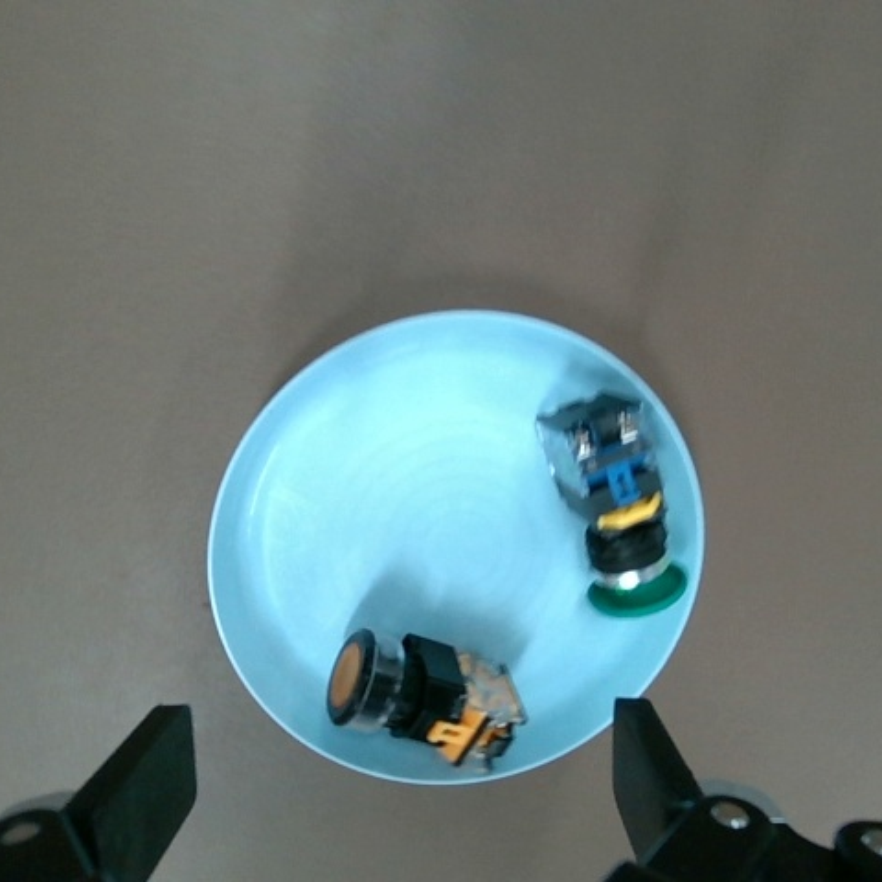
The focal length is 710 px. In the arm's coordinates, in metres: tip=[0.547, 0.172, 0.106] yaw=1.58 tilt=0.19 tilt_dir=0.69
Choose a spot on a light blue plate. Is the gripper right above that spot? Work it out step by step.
Light blue plate: at (392, 504)
Spot straight below the gripper: (388, 541)
Offset right in the image ≈ 0.002 m
Offset up in the image ≈ 0.015 m
Image right, in the arm's axes = (cos(yaw), sin(yaw)) = (cos(1.58), sin(1.58)) = (-0.009, 1.000)
Image up, in the arm's axes = (-sin(yaw), cos(yaw)) = (-1.000, -0.009)
Move = offset right * image right + offset up * image up = 0.002 * (-0.009, 1.000) + 0.015 * (-1.000, -0.009) = (-0.015, 0.002) m
Goal = tip + move = (0.547, 0.172) + (-0.015, 0.002) = (0.532, 0.174) m
Length of the move = sqrt((-0.015)^2 + 0.002^2) = 0.015 m
Lined up (within 0.02 m)? 0.015 < 0.02, so yes
